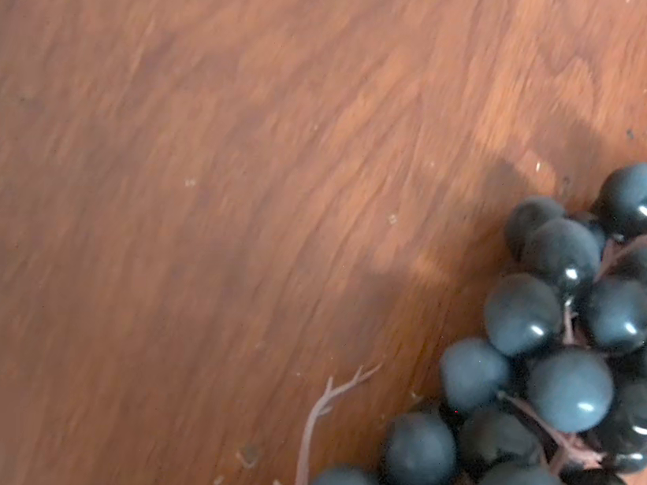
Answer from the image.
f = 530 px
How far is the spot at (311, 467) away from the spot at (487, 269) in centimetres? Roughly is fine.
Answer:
7
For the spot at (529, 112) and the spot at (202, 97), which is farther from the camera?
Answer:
spot at (529, 112)
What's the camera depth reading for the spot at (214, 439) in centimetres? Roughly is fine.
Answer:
12
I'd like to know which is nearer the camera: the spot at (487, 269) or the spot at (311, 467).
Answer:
spot at (311, 467)
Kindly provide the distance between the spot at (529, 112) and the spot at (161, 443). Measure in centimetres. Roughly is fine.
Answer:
13
